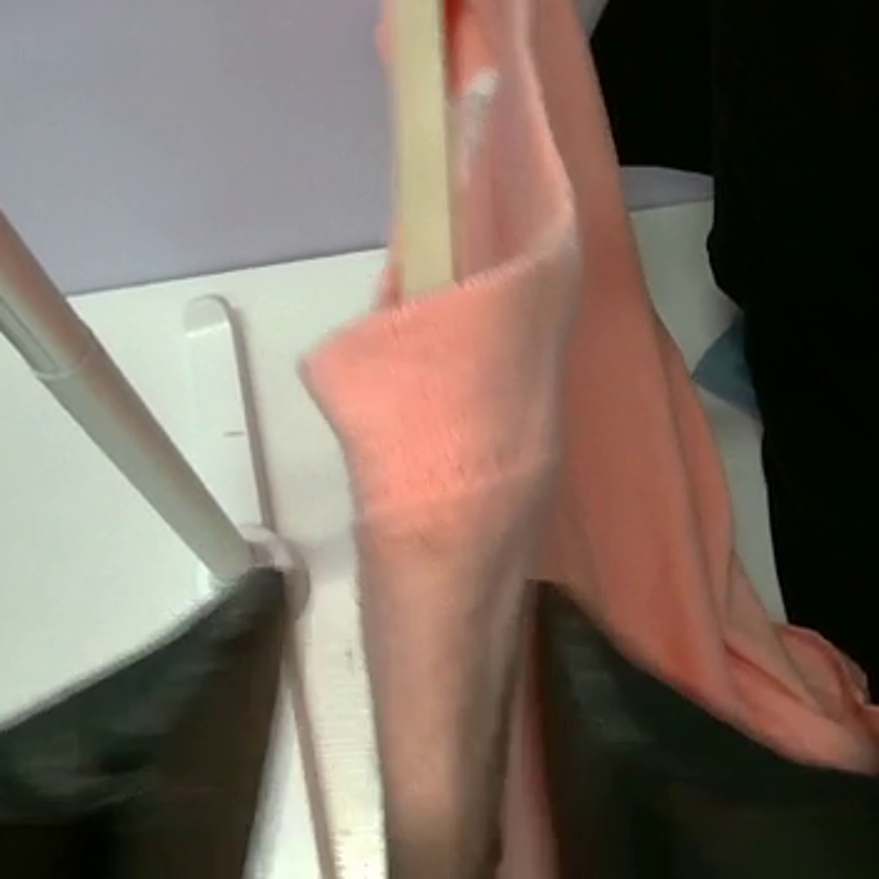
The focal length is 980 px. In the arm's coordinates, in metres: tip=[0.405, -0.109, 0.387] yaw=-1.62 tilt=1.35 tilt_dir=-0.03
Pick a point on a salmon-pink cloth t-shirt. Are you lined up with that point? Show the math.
Salmon-pink cloth t-shirt: pixel (513, 410)
Where the gripper would land if lowered vertically: (404, 598)
Gap right in the image ~ 0.019 m
Gap up in the image ~ 0.007 m
Image right, in the arm's axes = (cos(yaw), sin(yaw)) = (cos(-1.62), sin(-1.62)) = (-0.049, -0.999)
Image up, in the arm's axes = (-sin(yaw), cos(yaw)) = (0.999, -0.049)
Move = gap right * image right + gap up * image up = 0.019 * (-0.049, -0.999) + 0.007 * (0.999, -0.049) = (0.006, -0.019) m
Target = tip + move = (0.405, -0.109) + (0.006, -0.019) = (0.411, -0.128) m
Distance to move = sqrt(0.006**2 + (-0.019)**2) = 0.01992 m
Lined up (within 0.02 m)? 0.01992 < 0.02, so yes
